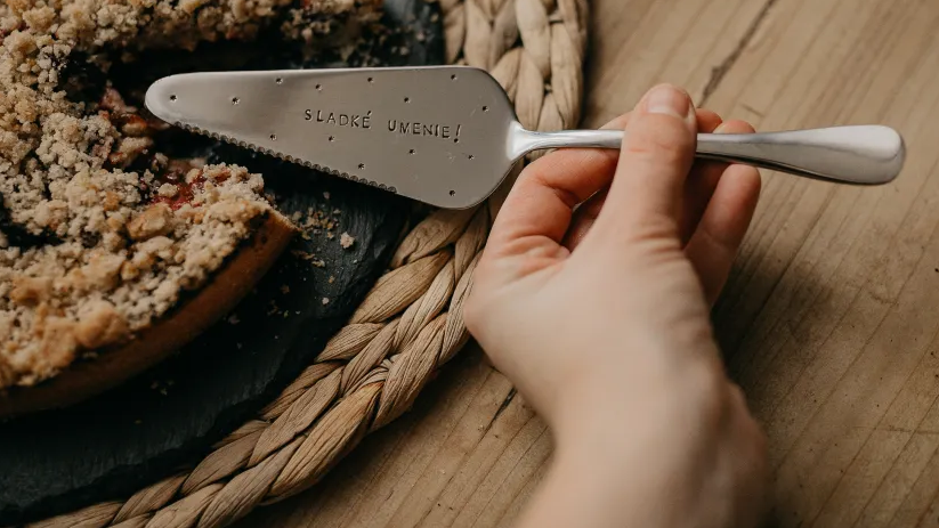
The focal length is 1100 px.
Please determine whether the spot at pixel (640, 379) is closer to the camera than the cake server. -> Yes
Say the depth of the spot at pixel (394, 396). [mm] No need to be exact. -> 351
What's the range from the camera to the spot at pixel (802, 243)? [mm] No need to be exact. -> 378
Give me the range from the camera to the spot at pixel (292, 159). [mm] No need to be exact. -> 356
